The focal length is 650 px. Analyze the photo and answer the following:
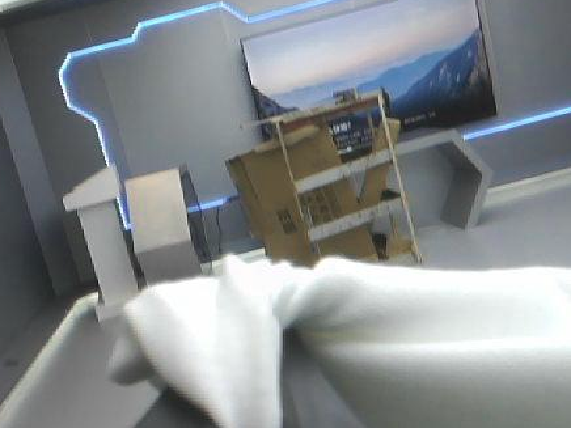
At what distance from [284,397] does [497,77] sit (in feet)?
19.53

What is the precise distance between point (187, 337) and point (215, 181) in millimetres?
5745

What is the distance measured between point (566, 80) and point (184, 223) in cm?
344.2

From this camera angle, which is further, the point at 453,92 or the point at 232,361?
the point at 453,92

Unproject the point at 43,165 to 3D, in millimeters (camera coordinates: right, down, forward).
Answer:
(-2228, -448, 5860)

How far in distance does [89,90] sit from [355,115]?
2.48 meters

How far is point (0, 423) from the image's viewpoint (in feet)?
12.38

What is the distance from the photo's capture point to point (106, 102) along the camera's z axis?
5730mm

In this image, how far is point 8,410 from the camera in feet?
12.87

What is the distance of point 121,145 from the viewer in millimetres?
5786

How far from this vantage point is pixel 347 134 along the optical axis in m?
4.78

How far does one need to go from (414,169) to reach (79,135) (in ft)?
9.84

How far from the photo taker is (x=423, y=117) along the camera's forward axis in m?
5.65

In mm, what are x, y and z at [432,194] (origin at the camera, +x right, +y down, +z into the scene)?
(1170, -159, 5252)

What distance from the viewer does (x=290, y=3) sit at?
5.69m

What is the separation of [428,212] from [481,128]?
98.5 centimetres

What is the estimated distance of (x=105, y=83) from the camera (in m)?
5.70

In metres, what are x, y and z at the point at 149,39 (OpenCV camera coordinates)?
(-1.202, -1.549, 5.666)

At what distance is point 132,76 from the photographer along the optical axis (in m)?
5.69

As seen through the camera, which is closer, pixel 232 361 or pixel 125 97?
pixel 232 361
